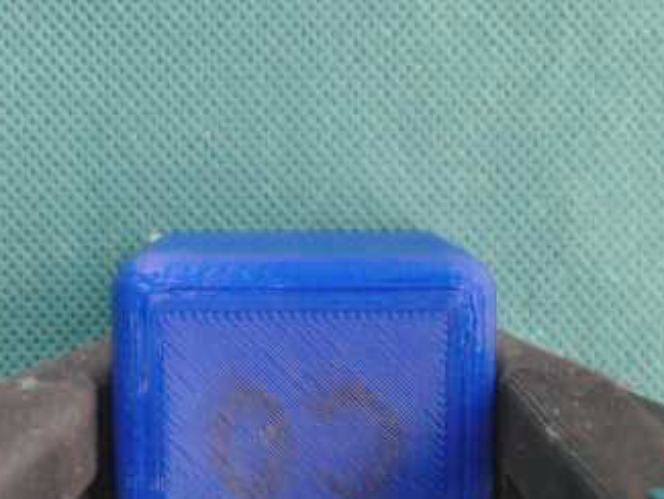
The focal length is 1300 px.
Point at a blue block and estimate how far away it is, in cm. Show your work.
Location: (303, 420)
Edges: (113, 421), (493, 421)
Apparent size = 493 - 113 = 380 px
Actual size ≈ 3.9 cm
Distance = focal length * actual size / apparent size = 1300 * 3.9 / 380 = 13.3 cm
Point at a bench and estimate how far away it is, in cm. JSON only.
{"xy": [301, 23], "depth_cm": 16.5}
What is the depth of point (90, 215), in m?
0.171
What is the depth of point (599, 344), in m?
0.174
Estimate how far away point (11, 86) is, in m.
0.169
